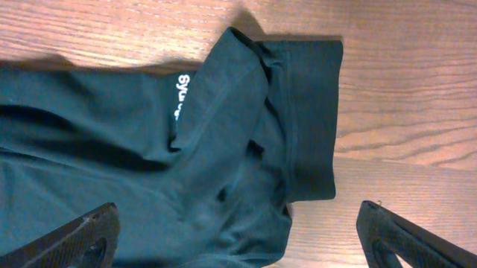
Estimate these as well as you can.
- fingertip plane to the small white logo @ [184, 78] (cm): 18.8
- fingertip plane to the fabric @ [197, 146] (cm): 19.0
- the small white logo @ [184, 78] above/below tool axis (wrist cam) (cm): up by 1.6
- sideways move to the small white logo @ [184, 78] (cm): left by 5.7
